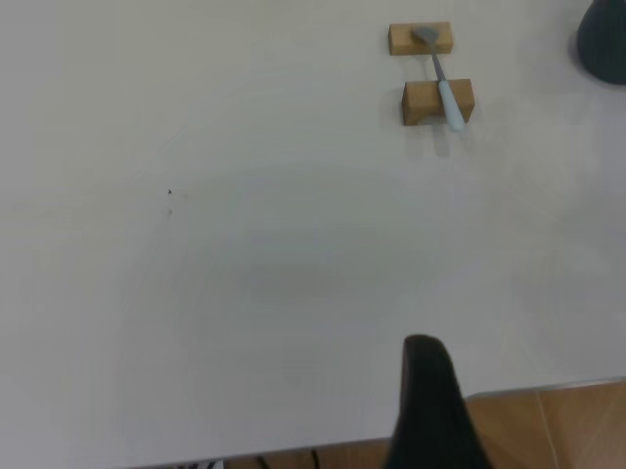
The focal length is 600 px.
Prompt: Which is farther away in this picture, the spot at pixel (186, 100) or the spot at pixel (532, 449)?
Response: I'd go with the spot at pixel (532, 449).

Prompt: Let me know whether the spot at pixel (456, 323) is farther from the camera than 30 inches. Write 1 for yes and 0 for no.
Response: 0

Prompt: Find the real distance, not the image one, between the spot at pixel (530, 337) and the spot at pixel (186, 100).
Response: Roughly 15.2 inches.

Prompt: For my depth test, please say which of the spot at pixel (343, 314) and the spot at pixel (463, 26) is the farther object.
Response: The spot at pixel (463, 26), it's more distant.

Prompt: Let me know the depth of the spot at pixel (202, 418).
Response: 18.0 inches or so.

